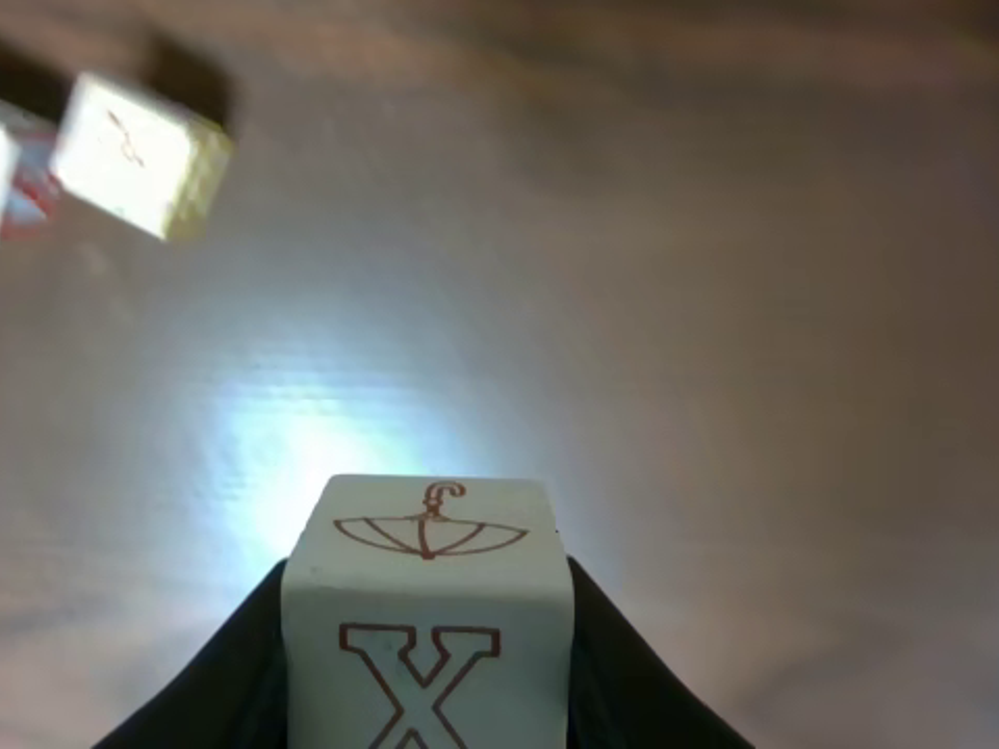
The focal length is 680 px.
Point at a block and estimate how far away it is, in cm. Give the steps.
Pixel: (142, 152)
Edges: (112, 212), (163, 98)
Span in pixels = sqrt((163 - 112)^2 + (212 - 98)^2) = 125 px
Real span: about 3.5 cm
Depth = focal length * real span / span in pixels = 680 * 3.5 / 125 = 19.0 cm
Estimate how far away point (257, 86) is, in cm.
19.7
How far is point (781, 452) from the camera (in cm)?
22.0
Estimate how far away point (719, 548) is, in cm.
23.1
